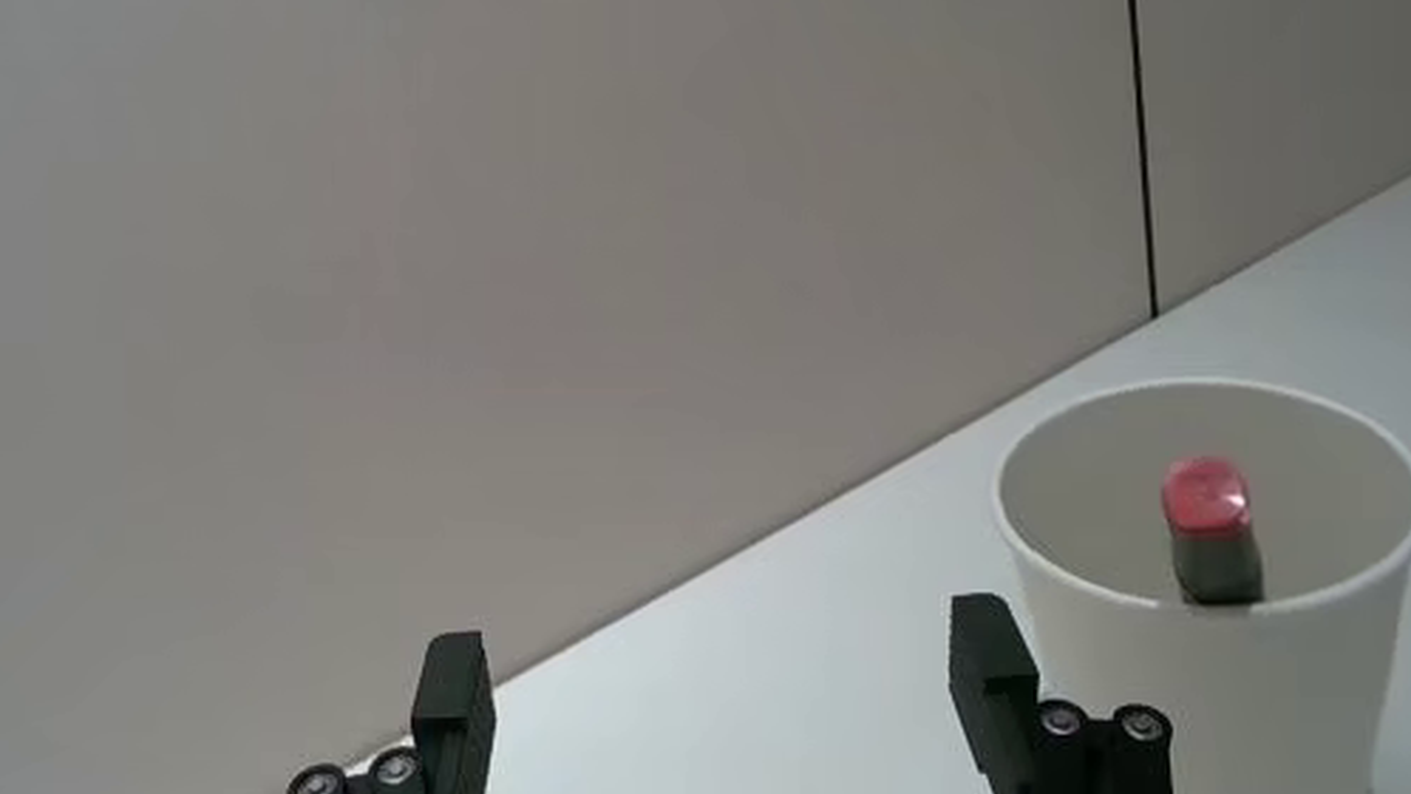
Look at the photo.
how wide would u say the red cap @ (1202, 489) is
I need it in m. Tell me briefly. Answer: Best guess: 0.013 meters.
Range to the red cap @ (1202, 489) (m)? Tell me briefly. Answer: The camera is 0.187 meters from the red cap @ (1202, 489).
